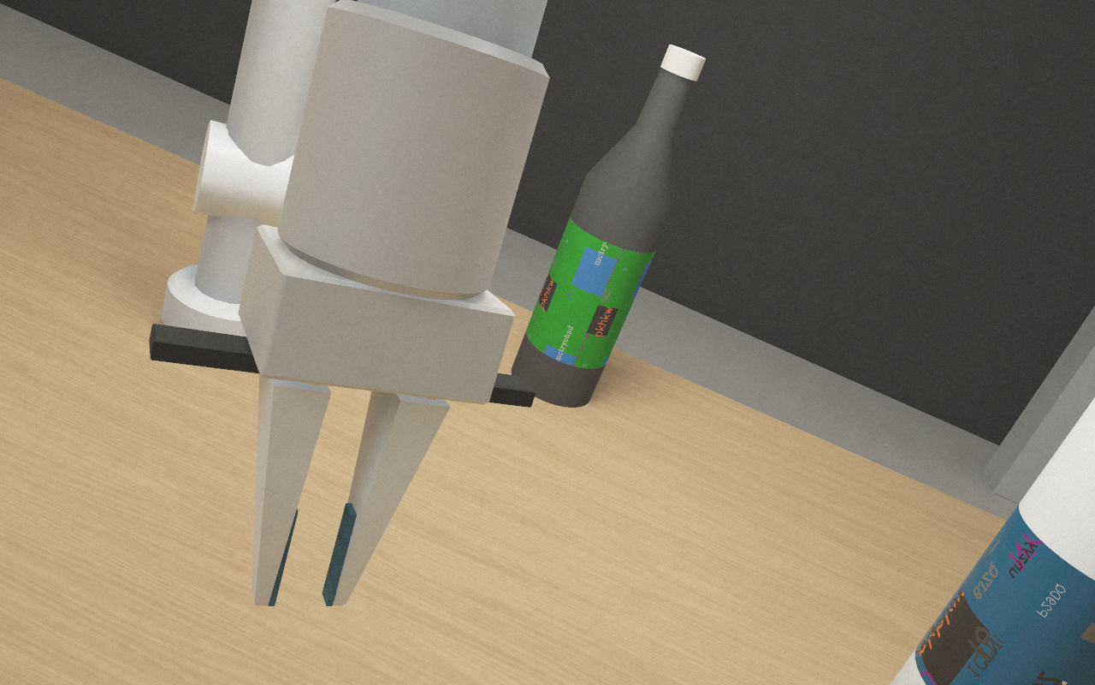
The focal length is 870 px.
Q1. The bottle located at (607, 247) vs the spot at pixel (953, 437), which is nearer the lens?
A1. bottle located at (607, 247)

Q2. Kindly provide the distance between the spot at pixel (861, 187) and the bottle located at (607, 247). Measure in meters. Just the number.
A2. 2.61

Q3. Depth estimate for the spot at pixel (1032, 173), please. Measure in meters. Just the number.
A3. 2.88

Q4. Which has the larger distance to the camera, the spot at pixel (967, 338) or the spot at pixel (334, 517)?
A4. spot at pixel (967, 338)

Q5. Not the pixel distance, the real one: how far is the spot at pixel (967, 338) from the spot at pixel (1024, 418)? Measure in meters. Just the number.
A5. 0.41

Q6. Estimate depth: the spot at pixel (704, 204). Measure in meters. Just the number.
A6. 3.18

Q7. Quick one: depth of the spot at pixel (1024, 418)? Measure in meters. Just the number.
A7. 2.78

